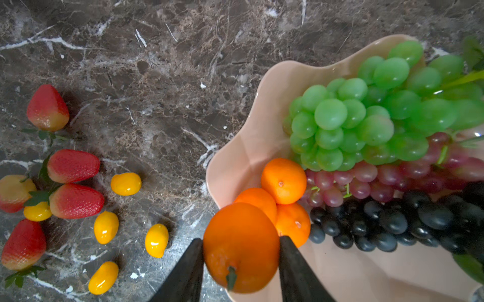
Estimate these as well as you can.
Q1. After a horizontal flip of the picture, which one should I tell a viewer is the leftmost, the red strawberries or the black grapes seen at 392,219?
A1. the black grapes

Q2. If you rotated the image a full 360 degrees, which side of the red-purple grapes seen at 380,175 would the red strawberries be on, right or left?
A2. left

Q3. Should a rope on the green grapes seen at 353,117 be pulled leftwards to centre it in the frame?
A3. yes

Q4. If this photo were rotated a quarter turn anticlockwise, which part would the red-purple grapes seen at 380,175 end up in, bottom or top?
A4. top

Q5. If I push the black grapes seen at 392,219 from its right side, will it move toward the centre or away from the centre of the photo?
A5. toward the centre

